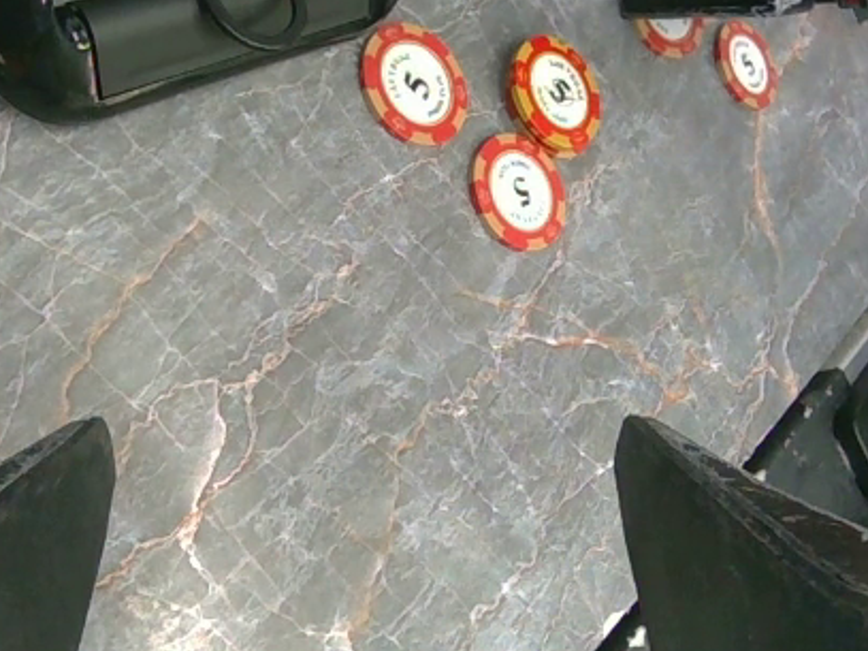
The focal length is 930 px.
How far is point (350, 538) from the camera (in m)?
0.245
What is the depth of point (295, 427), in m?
0.242
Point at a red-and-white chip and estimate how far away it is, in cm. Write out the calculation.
Location: (521, 197)
Opposite edges: (477, 151), (560, 234)
Size in pixels = sqrt((560 - 477)^2 + (234 - 151)^2) = 117 px
Real size: about 4.0 cm
Distance from the camera = focal length * real size / size in pixels = 930 * 4.0 / 117 = 31.8 cm
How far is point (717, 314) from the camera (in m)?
0.353
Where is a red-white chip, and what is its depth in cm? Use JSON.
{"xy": [670, 35], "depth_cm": 36.9}
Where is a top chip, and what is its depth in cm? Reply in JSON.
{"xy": [414, 84], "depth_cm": 28.5}
